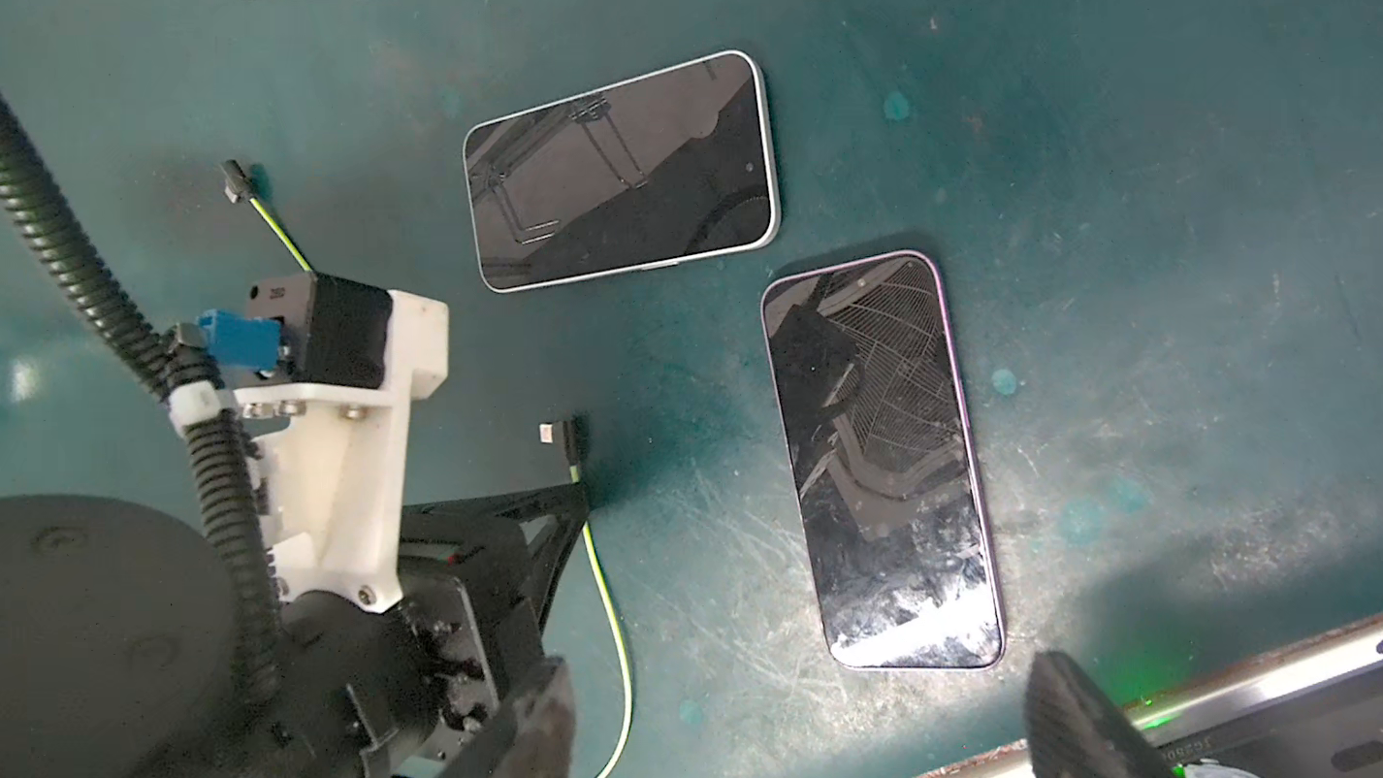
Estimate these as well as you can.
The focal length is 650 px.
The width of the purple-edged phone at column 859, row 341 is 7.0 centimetres.
